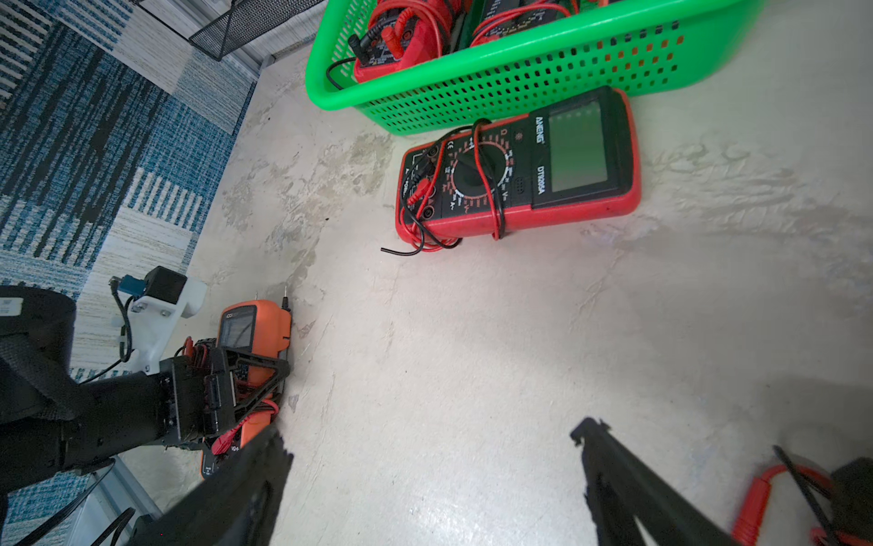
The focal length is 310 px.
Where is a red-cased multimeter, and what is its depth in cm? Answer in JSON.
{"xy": [559, 158], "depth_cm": 21.9}
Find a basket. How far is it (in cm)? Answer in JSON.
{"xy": [641, 46], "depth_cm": 18.4}
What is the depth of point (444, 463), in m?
0.234
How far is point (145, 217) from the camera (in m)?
0.555
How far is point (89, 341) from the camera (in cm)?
50.6
